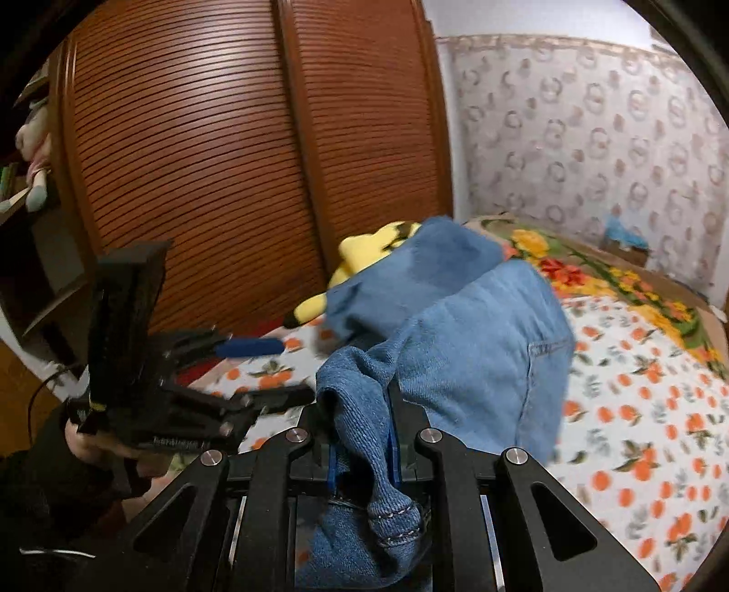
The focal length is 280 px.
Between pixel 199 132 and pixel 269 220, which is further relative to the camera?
pixel 269 220

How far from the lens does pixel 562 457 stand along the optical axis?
0.215 meters

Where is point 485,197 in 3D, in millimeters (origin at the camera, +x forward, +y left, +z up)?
(1899, -888, 860)

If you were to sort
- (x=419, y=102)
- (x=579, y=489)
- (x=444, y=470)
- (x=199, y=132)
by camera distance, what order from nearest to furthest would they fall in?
(x=444, y=470), (x=579, y=489), (x=199, y=132), (x=419, y=102)

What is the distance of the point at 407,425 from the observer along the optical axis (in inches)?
3.36

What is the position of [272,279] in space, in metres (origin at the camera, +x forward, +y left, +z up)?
(1.031, 0.355, 0.123)

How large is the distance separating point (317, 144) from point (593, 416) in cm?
111.2

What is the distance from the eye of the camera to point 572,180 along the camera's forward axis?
132.6 cm

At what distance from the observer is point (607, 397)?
0.251 meters

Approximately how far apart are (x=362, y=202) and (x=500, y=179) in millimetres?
1209

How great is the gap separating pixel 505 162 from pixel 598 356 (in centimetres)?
184.5

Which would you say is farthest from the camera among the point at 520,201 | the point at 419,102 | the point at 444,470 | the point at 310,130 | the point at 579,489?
the point at 520,201

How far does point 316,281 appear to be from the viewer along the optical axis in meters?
1.174

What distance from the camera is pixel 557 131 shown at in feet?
4.053

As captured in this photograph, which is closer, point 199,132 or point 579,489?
point 579,489

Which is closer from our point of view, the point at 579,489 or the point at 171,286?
the point at 579,489

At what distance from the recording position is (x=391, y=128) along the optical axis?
1125 millimetres

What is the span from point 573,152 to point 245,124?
180.2 centimetres

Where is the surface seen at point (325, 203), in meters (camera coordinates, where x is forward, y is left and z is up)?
(1.057, 0.164, 0.427)

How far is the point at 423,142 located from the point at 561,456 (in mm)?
1495

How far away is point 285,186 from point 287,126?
228 mm

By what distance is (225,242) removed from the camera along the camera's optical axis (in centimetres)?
85.7

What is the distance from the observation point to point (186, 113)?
58.3 centimetres
